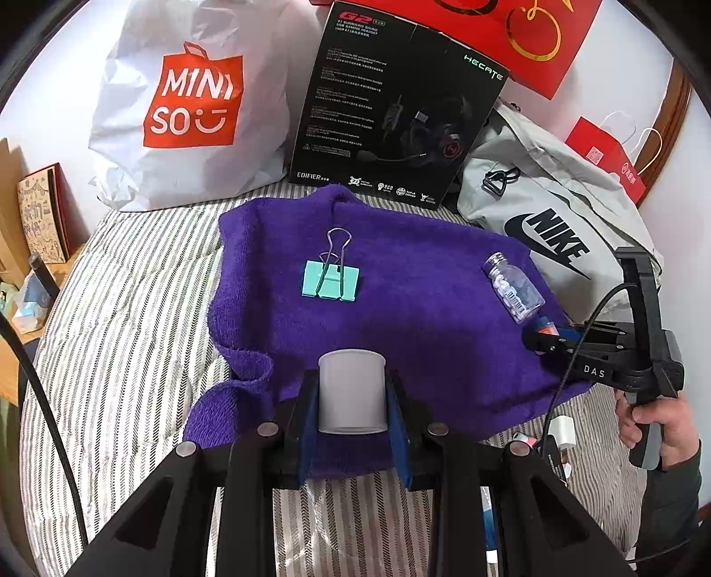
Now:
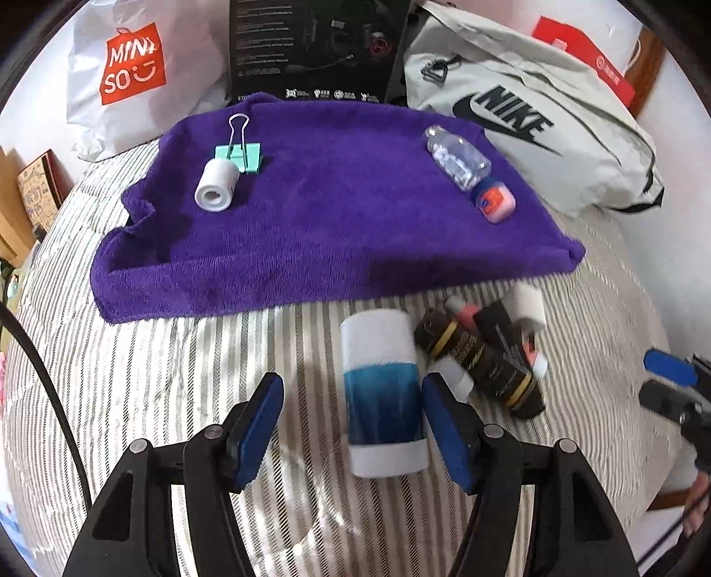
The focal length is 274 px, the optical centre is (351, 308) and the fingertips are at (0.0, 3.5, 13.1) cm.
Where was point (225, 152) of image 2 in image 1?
[319, 272]
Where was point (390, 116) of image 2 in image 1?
[461, 236]
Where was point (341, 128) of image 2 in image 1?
[417, 244]
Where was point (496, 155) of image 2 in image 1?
[542, 283]
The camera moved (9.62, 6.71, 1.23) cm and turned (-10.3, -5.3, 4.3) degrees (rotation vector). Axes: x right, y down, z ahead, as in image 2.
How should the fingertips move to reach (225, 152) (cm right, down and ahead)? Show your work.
Same point in image 1: (319, 272)
Lens distortion: too large to triangulate
Depth by eye ≈ 18.3 cm
Right of the camera ≈ -10.5 cm
Down from the camera ≈ -13.0 cm
Offset = (right, down, depth) − fingertips = (-10.5, -13.0, 18.3) − (0.0, 3.5, 13.1) = (-10.5, -16.5, 5.2) cm
Between the fingers? no
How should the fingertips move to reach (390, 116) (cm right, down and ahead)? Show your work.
Same point in image 1: (461, 236)
Lens distortion: significant, but it mostly cancels in the depth
Corrected for the turn = (461, 236) rotated by (10.3, 5.3, -4.3) degrees = (493, 165)
Shift in x = 493 − 390 = 103 px
Pixels from centre = 493 − 351 = 142 px
Depth = (focal length × move right − pixels from centre × move ahead) ÷ shift = (274 × 9.62 − 142 × 1.23) ÷ 103 = (2635.88 − 174.66) ÷ 103 = 2461.22 ÷ 103 = 23.9 cm
Right of the camera ≈ 4.2 cm
Down from the camera ≈ -20.7 cm
Offset = (right, down, depth) − fingertips = (4.2, -20.7, 23.9) − (0.0, 3.5, 13.1) = (4.2, -24.2, 10.8) cm
Between the fingers? no
